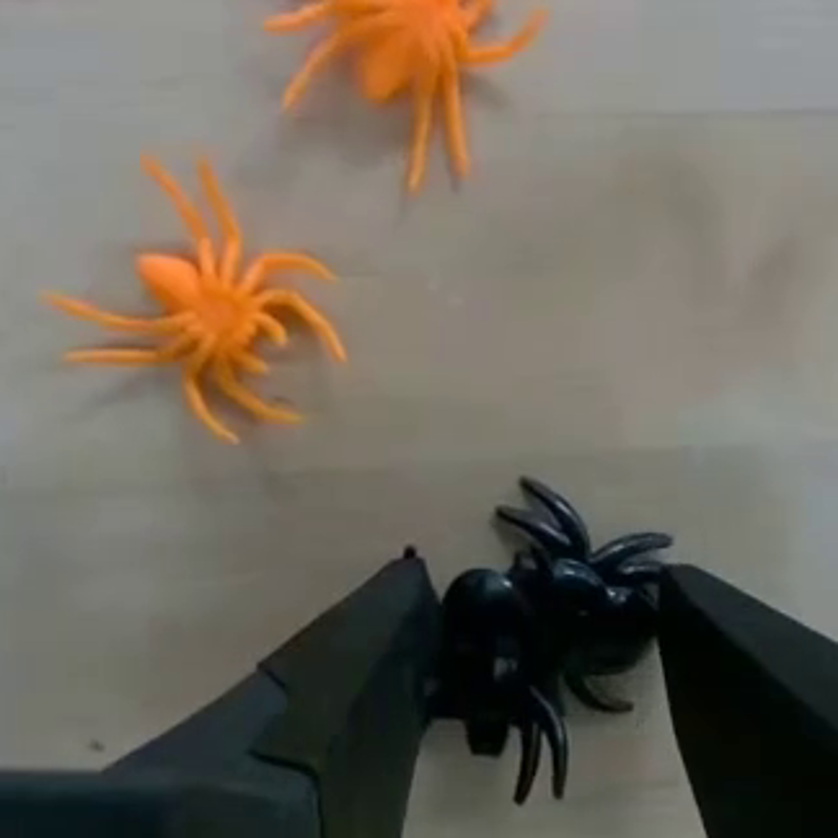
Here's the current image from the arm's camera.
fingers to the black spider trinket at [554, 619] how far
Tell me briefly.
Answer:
About 0.7 cm.
